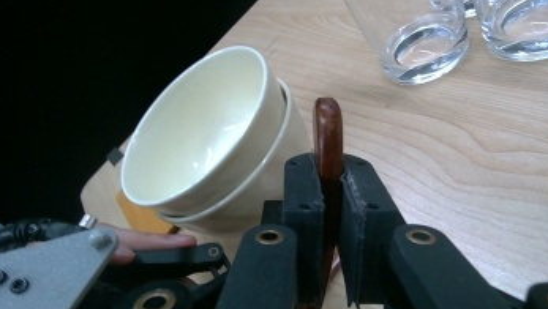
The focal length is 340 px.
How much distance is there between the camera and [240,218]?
0.201 m

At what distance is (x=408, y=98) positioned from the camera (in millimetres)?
244

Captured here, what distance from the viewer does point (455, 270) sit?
0.058 m

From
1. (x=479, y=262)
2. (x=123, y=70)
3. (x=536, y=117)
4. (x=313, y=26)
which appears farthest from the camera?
(x=123, y=70)

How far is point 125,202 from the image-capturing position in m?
0.388

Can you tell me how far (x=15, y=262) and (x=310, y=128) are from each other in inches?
8.48

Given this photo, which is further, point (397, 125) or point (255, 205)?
point (397, 125)

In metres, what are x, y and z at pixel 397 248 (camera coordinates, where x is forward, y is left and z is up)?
(0.067, -0.025, -0.019)

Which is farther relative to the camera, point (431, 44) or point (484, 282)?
point (431, 44)

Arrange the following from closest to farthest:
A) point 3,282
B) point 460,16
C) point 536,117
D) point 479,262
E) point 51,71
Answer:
1. point 3,282
2. point 479,262
3. point 536,117
4. point 460,16
5. point 51,71

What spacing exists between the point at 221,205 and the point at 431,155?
129 mm

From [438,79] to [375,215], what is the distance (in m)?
0.200

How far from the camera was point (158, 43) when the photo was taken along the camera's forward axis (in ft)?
2.126

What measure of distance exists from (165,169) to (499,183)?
0.212 m

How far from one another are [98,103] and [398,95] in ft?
1.759

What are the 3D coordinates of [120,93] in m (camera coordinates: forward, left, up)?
(0.630, 0.271, 0.108)

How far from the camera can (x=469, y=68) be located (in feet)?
0.744

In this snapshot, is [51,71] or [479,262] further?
[51,71]

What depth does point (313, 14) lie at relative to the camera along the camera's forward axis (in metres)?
0.416

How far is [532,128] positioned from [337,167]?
14.9 centimetres

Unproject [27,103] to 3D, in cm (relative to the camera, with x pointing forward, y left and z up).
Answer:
(55.2, 37.8, 7.9)

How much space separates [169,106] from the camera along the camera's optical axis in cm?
26.3

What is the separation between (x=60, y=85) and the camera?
0.573 metres
